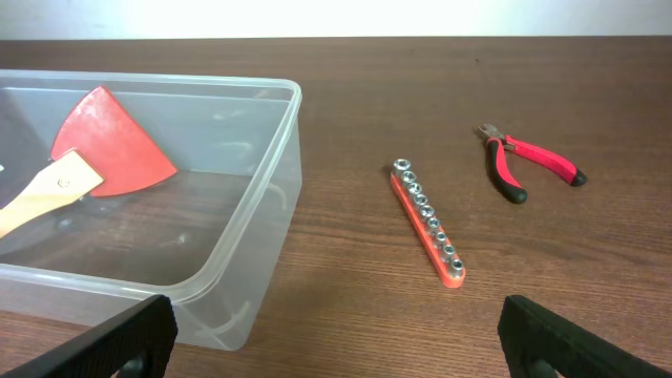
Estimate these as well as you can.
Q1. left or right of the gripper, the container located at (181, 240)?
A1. left

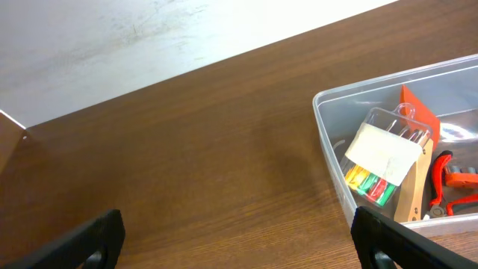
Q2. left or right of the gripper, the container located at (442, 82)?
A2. right

